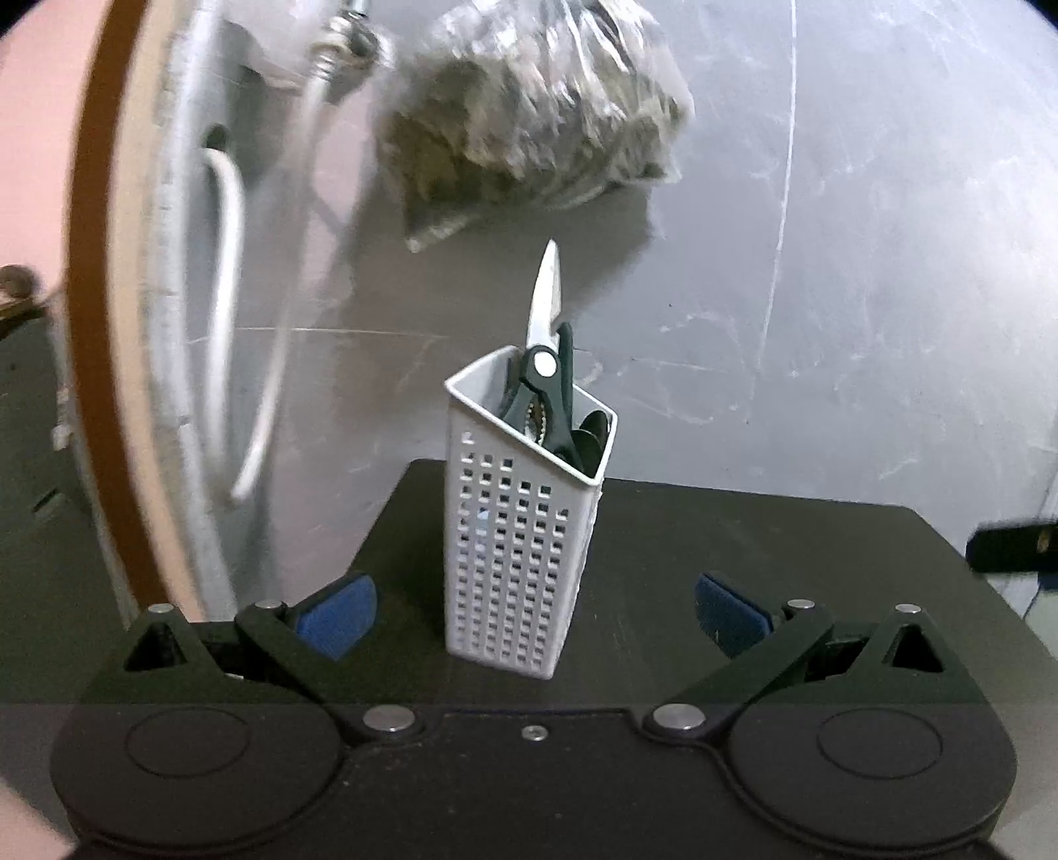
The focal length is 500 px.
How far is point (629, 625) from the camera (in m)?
0.329
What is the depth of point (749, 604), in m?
0.105
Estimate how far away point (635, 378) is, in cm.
50.6
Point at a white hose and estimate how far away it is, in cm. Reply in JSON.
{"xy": [310, 106], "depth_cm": 30.4}
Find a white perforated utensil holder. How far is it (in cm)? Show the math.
Location: (520, 512)
Edges: (445, 493), (592, 527)
Span in pixels = √((592 − 445)² + (527 − 493)²) = 151 px
Physical span ≈ 7.4 cm
Depth = focal length × physical span / span in pixels = 500 × 7.4 / 151 = 24.5 cm
